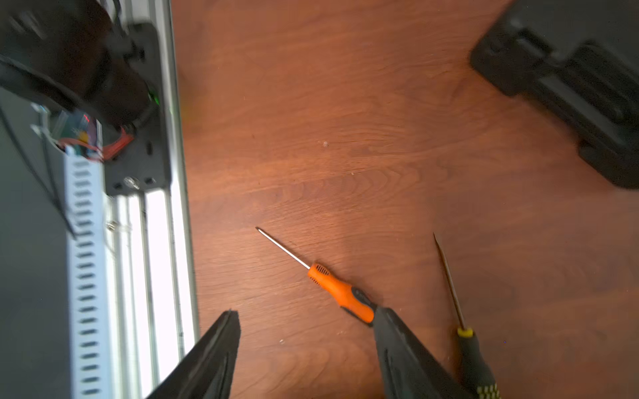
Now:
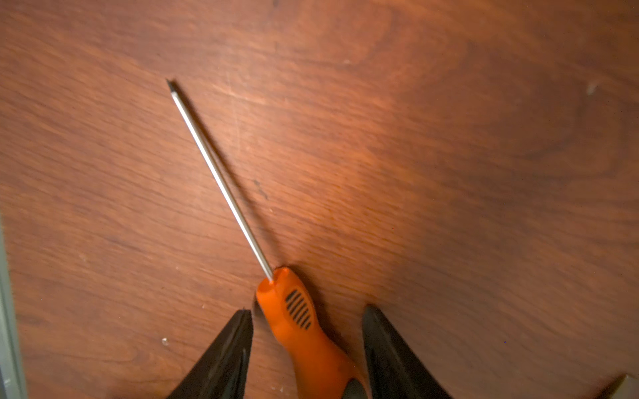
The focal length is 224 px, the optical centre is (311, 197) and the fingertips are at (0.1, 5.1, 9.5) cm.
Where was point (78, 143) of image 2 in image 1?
[228, 264]
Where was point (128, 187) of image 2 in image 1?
[249, 270]
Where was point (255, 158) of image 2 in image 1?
[286, 234]
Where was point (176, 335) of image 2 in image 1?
[286, 333]
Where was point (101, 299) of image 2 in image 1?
[247, 337]
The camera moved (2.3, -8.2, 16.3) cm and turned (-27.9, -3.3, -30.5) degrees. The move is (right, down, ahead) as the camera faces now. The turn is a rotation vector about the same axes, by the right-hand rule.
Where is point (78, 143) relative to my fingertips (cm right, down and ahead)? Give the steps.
Same point in image 1: (228, 264)
Lens distortion: small
With the camera's turn undone = (228, 264) rotated by (27.9, 3.3, 30.5) degrees = (247, 109)
Parallax in x = 247 - 78 = 169 px
Pixels from centre = 247 - 311 = -64 px
Depth = (focal length * move right - pixels from centre * move ahead) / parallax = (224 * 2.3 - (-64) * 16.3) / 169 = (515.2 - (-1043.2)) / 169 = 1558.4 / 169 = 9.2 cm
Right of the camera = (x - centre x) * depth / focal length = (78 - 311) * 9.2 / 224 = -9.6 cm
Down from the camera = (y - centre y) * depth / focal length = (143 - 197) * 9.2 / 224 = -2.2 cm
From the fingertips = (right, down, depth) - fingertips = (-9.6, -2.2, 9.2) - (0.1, 5.1, 9.5) = (-9.7, -7.3, -0.3) cm
Between the fingers? no
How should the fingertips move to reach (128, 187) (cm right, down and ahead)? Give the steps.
Same point in image 1: (249, 270)
Lens distortion: small
With the camera's turn undone = (249, 270) rotated by (27.9, 3.3, 30.5) degrees = (263, 125)
Parallax in x = 263 - 128 = 135 px
Pixels from centre = 263 - 311 = -48 px
Depth = (focal length * move right - pixels from centre * move ahead) / parallax = (224 * 2.3 - (-48) * 16.3) / 135 = (515.2 - (-782.4)) / 135 = 1297.6 / 135 = 9.6 cm
Right of the camera = (x - centre x) * depth / focal length = (128 - 311) * 9.6 / 224 = -7.8 cm
Down from the camera = (y - centre y) * depth / focal length = (187 - 197) * 9.6 / 224 = -0.4 cm
From the fingertips = (right, down, depth) - fingertips = (-7.8, -0.4, 9.6) - (0.1, 5.1, 9.5) = (-7.9, -5.5, 0.1) cm
Between the fingers? no
